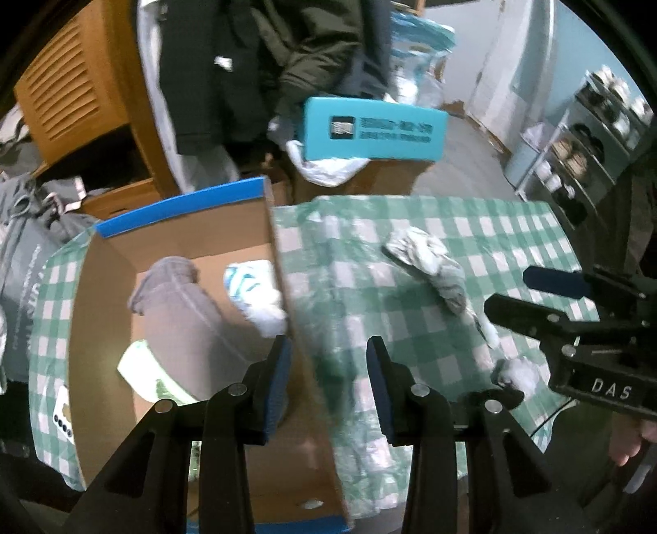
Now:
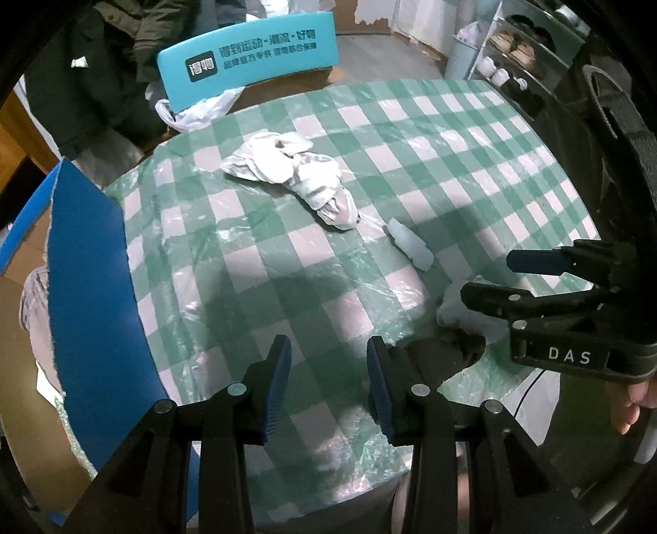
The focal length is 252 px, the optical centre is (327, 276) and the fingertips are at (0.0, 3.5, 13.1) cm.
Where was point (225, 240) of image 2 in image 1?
[383, 301]
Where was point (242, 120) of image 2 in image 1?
[391, 206]
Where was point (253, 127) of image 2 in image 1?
[399, 215]
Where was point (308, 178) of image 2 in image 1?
[447, 276]
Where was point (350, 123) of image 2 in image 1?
[461, 232]
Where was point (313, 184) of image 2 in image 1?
[450, 281]
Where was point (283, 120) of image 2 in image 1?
[419, 216]
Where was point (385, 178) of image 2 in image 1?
[477, 281]
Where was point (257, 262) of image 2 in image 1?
[403, 323]
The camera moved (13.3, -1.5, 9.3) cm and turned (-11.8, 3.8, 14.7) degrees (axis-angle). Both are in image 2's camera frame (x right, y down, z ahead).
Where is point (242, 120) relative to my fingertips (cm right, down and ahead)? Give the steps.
Same point in image 1: (391, 206)
Lens distortion: too large to triangulate
Estimated depth ≈ 23.9 cm
Right of the camera ≈ -9.8 cm
Down from the camera ≈ -18.0 cm
Offset = (right, down, depth) − fingertips = (-9.8, -18.0, 23.9) − (0.0, 3.5, 13.1) = (-9.8, -21.5, 10.8) cm
Between the fingers? no
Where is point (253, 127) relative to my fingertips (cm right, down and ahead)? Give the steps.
Same point in image 1: (399, 215)
Lens distortion: too large to triangulate
Estimated depth ≈ 24.1 cm
Right of the camera ≈ -8.3 cm
Down from the camera ≈ -16.9 cm
Offset = (right, down, depth) − fingertips = (-8.3, -16.9, 24.1) − (0.0, 3.5, 13.1) = (-8.3, -20.4, 11.0) cm
Between the fingers? no
